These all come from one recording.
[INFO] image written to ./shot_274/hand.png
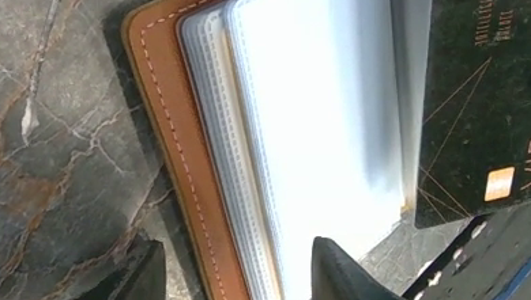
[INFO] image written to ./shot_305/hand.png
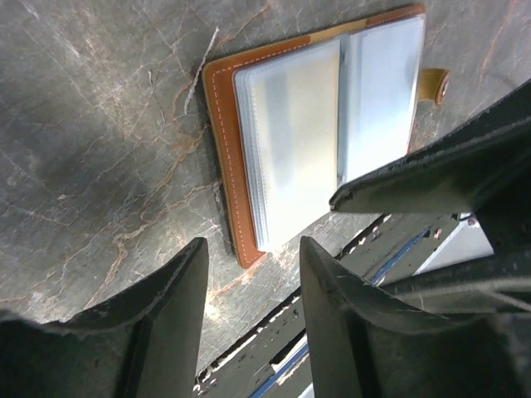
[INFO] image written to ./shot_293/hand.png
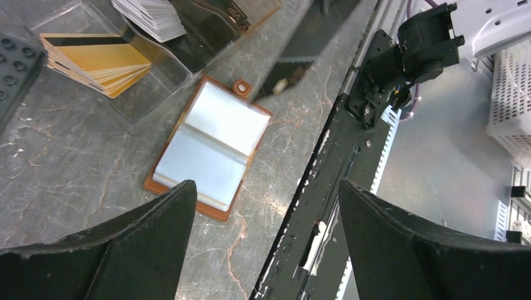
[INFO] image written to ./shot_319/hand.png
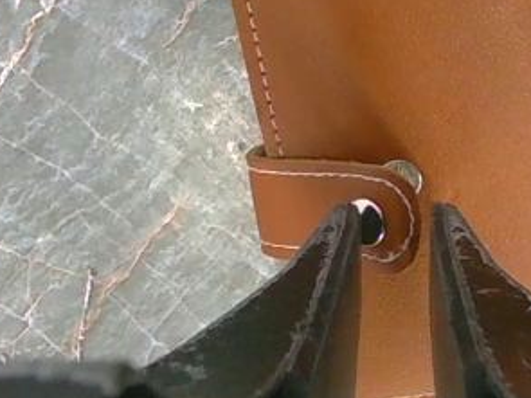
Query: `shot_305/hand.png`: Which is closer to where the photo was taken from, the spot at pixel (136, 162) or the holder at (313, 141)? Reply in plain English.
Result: The spot at pixel (136, 162) is nearer the lens.
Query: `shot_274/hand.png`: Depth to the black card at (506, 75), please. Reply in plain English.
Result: 0.159 m from the camera.
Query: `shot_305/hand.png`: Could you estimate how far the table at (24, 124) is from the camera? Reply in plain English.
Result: Around 0.105 m.
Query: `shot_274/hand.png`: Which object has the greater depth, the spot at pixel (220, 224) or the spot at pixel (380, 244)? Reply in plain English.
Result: The spot at pixel (380, 244), I'd say.
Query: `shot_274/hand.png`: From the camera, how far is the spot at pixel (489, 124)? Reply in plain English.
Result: It's 0.166 m away.
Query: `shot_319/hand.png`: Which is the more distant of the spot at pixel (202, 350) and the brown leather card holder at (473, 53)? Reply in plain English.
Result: the brown leather card holder at (473, 53)
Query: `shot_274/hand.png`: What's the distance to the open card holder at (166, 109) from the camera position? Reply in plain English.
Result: Around 0.131 m.
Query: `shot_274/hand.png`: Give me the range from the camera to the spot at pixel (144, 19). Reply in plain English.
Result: Depth: 0.124 m.
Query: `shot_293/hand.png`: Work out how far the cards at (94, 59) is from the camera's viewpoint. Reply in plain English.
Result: 0.253 m from the camera.
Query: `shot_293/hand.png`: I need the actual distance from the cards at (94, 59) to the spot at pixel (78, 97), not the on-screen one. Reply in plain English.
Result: Looks like 0.057 m.
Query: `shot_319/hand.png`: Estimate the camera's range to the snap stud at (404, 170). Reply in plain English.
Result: Around 0.154 m.
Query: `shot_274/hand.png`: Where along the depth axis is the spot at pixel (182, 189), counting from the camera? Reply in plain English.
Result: The depth is 0.141 m.
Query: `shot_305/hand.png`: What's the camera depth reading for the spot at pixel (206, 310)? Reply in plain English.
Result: The spot at pixel (206, 310) sits about 0.192 m away.
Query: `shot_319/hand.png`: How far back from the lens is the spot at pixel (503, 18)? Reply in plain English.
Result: Approximately 0.144 m.
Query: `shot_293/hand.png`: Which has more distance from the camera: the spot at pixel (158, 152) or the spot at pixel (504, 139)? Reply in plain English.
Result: The spot at pixel (504, 139).
